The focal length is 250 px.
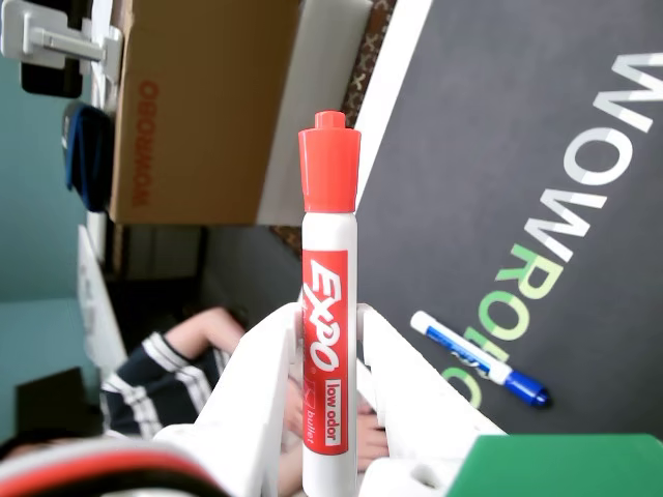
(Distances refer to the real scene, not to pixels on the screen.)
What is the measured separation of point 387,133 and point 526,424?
340 millimetres

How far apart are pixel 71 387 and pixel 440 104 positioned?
1937 millimetres

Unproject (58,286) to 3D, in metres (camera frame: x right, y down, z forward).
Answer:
(-2.136, 0.306, 2.031)

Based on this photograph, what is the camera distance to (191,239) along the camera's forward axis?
2037 millimetres

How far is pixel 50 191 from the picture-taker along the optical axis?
1792 mm

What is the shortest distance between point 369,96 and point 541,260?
29.2cm

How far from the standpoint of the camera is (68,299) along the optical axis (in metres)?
2.111

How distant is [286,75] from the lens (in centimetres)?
72.3

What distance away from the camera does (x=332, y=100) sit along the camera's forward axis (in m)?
0.830

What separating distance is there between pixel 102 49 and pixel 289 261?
3.034ft

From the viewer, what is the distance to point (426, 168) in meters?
0.294

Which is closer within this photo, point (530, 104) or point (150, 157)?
point (530, 104)

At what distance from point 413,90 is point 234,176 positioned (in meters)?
0.591

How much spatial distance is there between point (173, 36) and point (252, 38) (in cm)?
18.4

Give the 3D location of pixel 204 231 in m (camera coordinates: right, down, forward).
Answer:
(-1.023, -0.142, 2.184)

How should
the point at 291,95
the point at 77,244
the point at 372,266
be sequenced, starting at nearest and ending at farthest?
the point at 372,266 < the point at 291,95 < the point at 77,244

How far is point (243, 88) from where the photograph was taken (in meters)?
0.679

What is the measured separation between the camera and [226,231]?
1.874 metres

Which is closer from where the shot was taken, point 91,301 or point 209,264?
point 91,301

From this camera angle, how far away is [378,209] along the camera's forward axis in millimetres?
349

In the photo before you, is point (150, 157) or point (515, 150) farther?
point (150, 157)

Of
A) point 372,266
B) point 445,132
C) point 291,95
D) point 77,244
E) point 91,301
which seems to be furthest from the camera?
point 77,244

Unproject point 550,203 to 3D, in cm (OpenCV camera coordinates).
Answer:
(18.6, -3.7, 20.9)
